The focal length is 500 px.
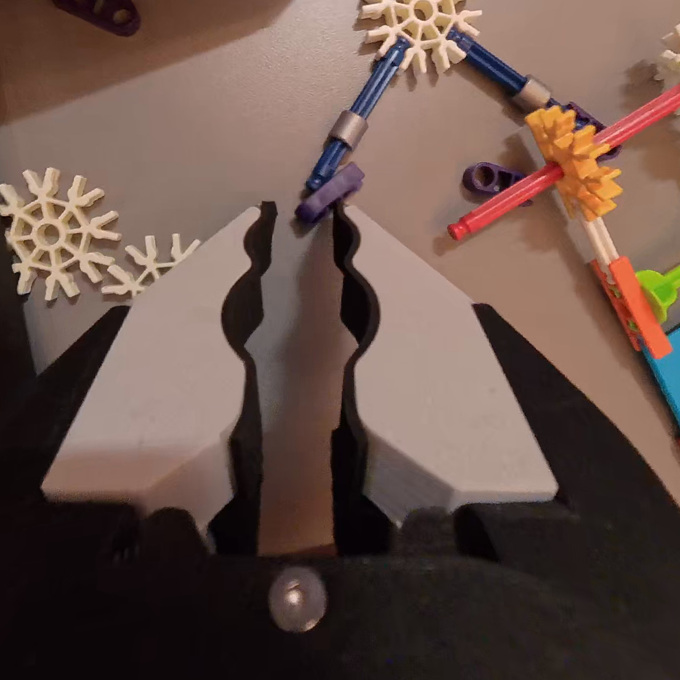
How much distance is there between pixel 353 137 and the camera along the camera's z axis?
0.145m

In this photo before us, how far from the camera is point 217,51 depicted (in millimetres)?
137

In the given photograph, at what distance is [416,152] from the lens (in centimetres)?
15.7

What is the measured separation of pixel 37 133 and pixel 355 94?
0.098 m

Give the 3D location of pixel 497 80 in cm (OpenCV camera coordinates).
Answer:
(5.1, -8.6, 15.3)

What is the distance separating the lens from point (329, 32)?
14.2 cm

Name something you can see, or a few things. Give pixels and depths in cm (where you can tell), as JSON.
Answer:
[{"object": "purple connector", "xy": [330, 192]}, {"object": "grey sleeve", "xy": [346, 129], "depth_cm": 14.4}]

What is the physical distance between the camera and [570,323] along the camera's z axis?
181mm

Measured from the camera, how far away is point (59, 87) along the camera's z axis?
0.130 metres

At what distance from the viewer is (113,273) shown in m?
0.141

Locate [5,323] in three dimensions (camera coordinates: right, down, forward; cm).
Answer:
(-9.4, -0.6, 13.3)

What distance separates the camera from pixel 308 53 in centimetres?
14.2
